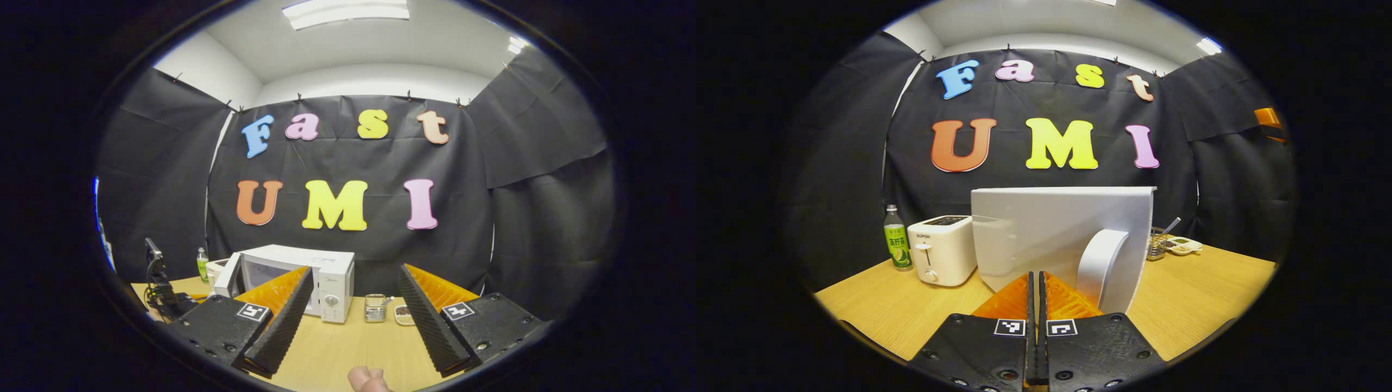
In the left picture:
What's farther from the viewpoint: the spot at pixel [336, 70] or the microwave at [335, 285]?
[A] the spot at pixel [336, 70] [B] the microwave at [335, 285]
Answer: A
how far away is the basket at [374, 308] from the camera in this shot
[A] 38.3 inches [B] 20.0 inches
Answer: B
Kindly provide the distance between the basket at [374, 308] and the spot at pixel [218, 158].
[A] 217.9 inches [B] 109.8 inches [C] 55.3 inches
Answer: C
